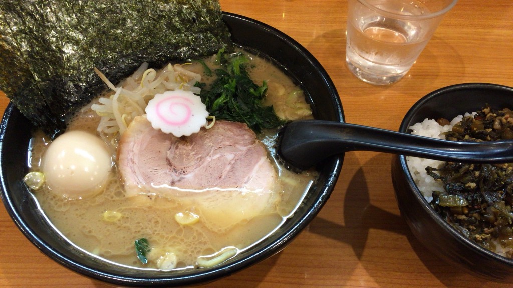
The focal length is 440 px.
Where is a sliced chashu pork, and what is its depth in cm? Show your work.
Pixel: (201, 170)
Edge pixels: (118, 150), (273, 187)
Span in pixels = √((273 - 118)² + (187 - 150)²) = 159 px
Actual span ≈ 10.0 cm
Distance from the camera = focal length · actual span / span in pixels = 440 · 10.0 / 159 = 27.7 cm
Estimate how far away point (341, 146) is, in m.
0.242
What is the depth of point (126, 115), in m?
0.288
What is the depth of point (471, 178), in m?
0.247
